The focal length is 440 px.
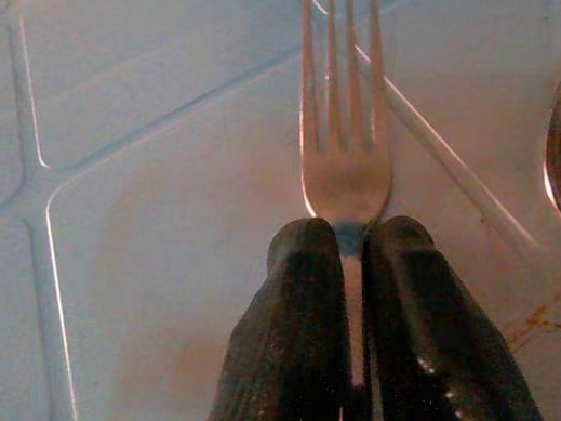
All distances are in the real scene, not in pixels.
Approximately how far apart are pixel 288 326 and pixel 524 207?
7.0 cm

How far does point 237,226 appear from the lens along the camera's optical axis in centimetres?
11.2

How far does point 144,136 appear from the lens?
13.1 cm

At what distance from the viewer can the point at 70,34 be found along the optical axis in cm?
15.4

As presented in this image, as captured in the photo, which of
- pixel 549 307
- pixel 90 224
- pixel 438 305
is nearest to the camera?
pixel 438 305

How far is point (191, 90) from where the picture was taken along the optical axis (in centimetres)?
13.6

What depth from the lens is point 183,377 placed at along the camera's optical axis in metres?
0.097

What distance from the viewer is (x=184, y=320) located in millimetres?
103

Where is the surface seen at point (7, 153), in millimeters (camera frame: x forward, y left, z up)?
(134, 81, 17)

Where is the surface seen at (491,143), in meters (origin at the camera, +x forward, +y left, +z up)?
(0.111, -0.054, 0.017)

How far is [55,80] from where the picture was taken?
0.145 m

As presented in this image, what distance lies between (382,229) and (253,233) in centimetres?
3.4

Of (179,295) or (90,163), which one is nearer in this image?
(179,295)

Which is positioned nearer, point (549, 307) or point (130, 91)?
point (549, 307)

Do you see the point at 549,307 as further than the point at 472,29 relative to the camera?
No

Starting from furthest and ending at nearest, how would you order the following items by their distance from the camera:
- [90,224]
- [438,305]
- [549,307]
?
[90,224]
[549,307]
[438,305]

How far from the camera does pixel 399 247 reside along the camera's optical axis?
3.10 inches

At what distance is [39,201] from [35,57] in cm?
5.7

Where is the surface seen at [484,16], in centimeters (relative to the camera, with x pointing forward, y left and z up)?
(13.1, -6.2, 5.9)

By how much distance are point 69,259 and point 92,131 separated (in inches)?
1.62

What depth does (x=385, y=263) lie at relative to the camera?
0.252 feet

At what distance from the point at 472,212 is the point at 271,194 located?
0.165ft

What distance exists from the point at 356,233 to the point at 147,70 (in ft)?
0.281
